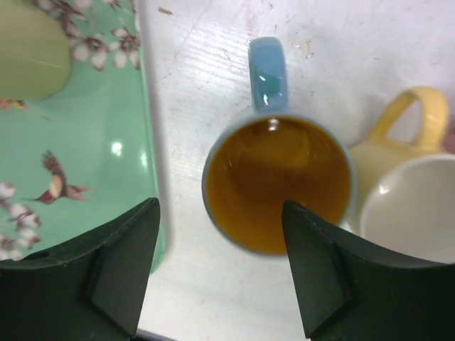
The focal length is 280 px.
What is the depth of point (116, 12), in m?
0.238
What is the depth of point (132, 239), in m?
0.105
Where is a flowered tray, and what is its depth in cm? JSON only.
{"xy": [78, 163], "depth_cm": 27.8}
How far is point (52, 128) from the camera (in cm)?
27.1
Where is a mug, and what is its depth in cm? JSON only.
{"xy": [275, 156], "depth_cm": 24.7}
